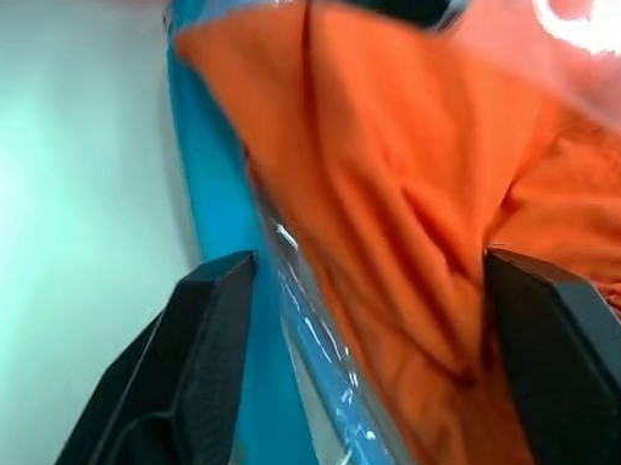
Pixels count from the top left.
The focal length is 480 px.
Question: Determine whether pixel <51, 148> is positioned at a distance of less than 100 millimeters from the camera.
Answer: no

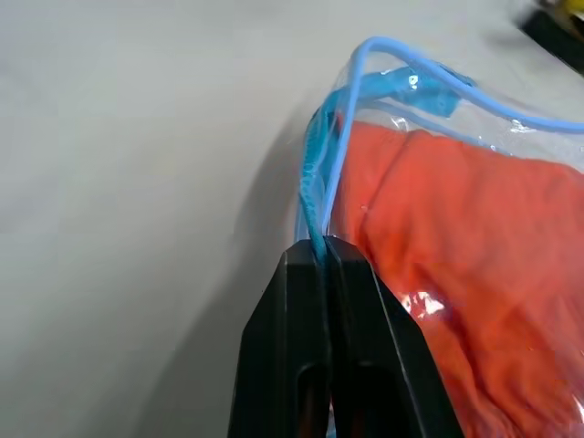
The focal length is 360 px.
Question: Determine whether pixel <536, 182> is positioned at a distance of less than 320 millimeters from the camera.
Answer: yes

